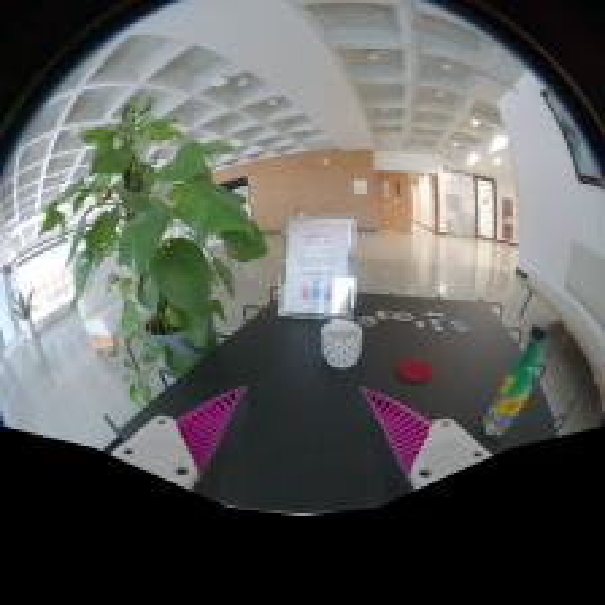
Work out which of the spot at x=336, y=152 and the spot at x=103, y=333 is closer to the camera. Format: JSON
Answer: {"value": "spot at x=103, y=333"}
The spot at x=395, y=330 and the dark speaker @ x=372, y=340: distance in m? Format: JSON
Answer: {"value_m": null}
At which pixel can you see a white sign stand, and how far away, in m? Format: JSON
Answer: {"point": [320, 263], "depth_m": 0.742}
Under 0.2 m from the camera, the large potted plant @ x=158, y=239? Format: JSON
Answer: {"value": false}
Give a pixel on a dark table, and its distance along the optical axis in m. Format: JSON
Answer: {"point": [298, 433], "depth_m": 0.348}
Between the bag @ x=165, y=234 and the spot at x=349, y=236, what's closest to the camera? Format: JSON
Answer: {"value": null}
Find the white cup. Give the pixel, then the depth in m. Format: JSON
Answer: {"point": [341, 344], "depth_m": 0.482}
